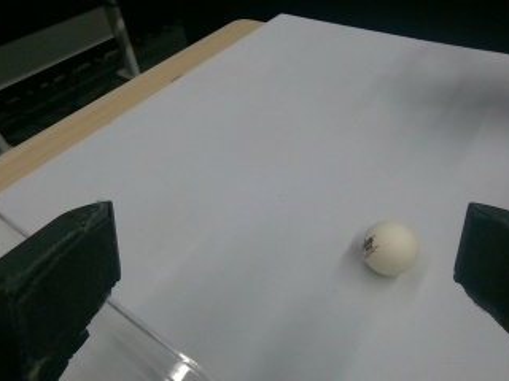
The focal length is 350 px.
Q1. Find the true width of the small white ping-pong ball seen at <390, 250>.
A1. Something like 3.6 cm.

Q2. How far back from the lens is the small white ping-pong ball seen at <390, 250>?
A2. Close to 23.9 cm.

